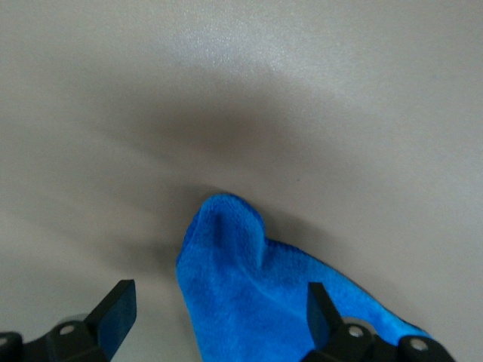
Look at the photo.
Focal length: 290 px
Gripper needs to go left or right to reach the blue towel near (244, 280)?
Answer: right
What is the distance between the camera and the blue towel near (244, 280)? (in centimeters) Number only.
Answer: 18.8
